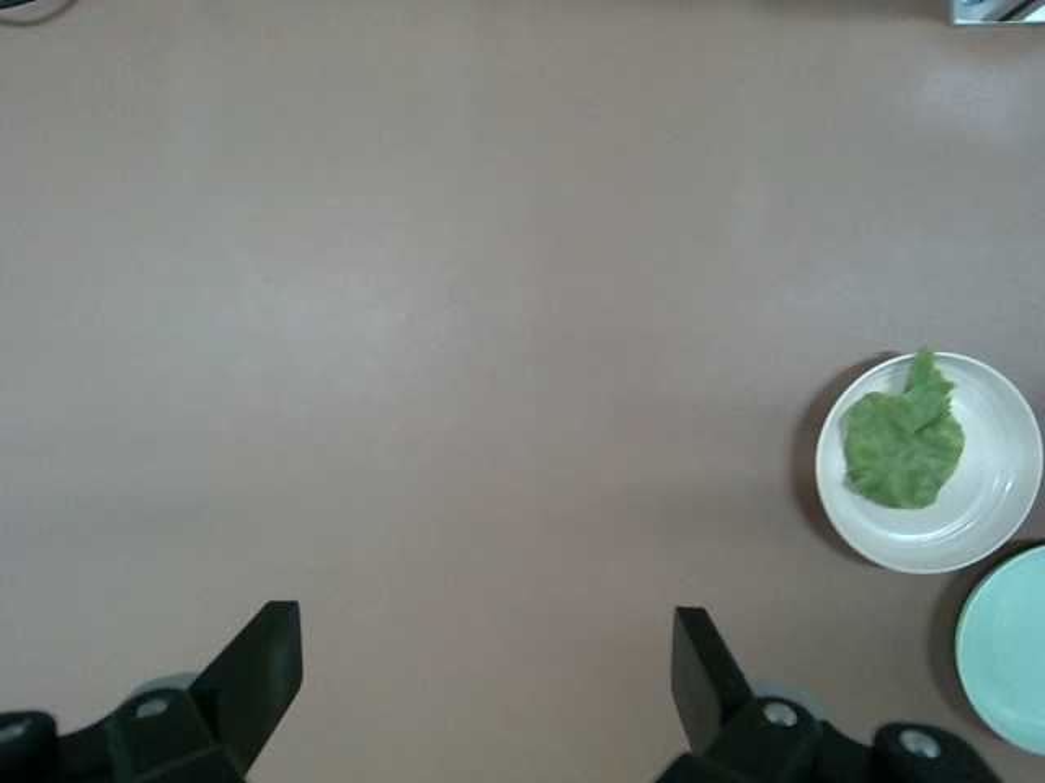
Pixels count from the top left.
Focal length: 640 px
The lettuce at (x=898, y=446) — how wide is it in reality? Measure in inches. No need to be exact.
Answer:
4 in
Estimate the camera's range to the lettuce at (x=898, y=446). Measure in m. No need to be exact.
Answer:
0.56 m
